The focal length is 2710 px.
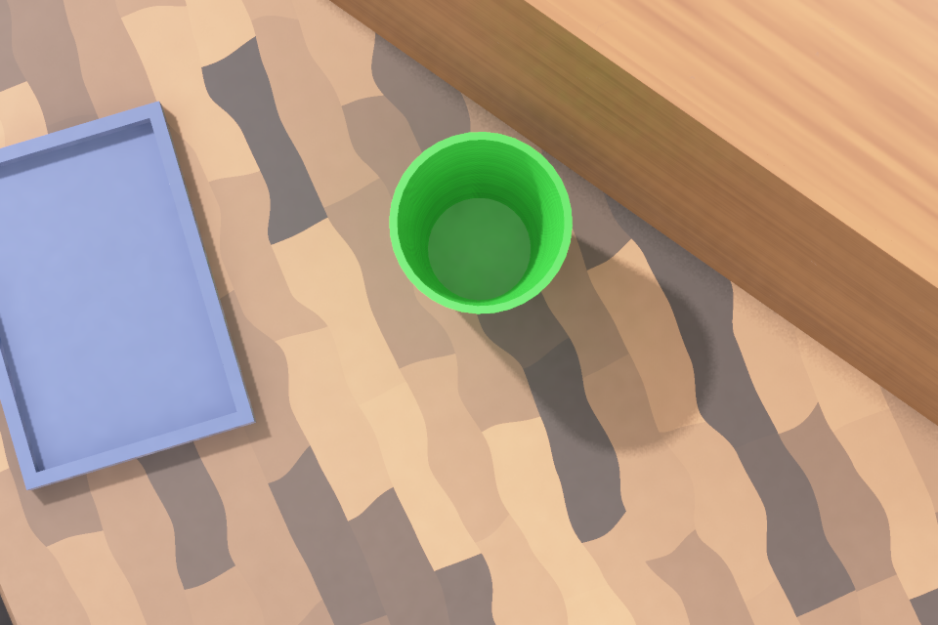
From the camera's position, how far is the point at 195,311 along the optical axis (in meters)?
1.129

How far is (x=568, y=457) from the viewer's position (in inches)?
44.37

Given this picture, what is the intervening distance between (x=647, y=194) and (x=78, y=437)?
0.258m

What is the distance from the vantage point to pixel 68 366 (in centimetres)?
112.7

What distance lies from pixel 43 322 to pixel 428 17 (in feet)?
0.748

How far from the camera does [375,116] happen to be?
1138 millimetres

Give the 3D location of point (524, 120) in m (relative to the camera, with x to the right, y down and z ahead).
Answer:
(0.022, -0.078, 1.097)

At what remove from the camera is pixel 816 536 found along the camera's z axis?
3.690 ft

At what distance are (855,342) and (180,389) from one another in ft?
0.915

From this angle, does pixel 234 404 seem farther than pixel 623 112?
Yes

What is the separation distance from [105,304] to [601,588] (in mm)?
238

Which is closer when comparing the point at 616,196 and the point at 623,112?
the point at 623,112

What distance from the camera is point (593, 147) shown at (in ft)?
3.432

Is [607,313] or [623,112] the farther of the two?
[607,313]

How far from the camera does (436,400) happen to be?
1129mm

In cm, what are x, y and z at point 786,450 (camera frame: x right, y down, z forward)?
(13.2, 5.7, 112.7)

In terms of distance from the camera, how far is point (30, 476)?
111.4cm
